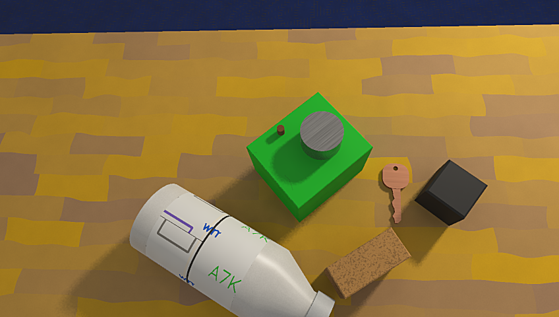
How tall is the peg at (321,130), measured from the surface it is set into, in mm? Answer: 18
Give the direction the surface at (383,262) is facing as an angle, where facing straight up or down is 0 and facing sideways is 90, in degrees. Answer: 0
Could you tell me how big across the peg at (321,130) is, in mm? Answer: 30
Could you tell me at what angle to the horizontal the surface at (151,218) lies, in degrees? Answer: 5
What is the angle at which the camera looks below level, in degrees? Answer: 70
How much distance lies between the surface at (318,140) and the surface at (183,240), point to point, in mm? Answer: 116
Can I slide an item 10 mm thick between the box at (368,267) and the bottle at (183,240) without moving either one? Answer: No.
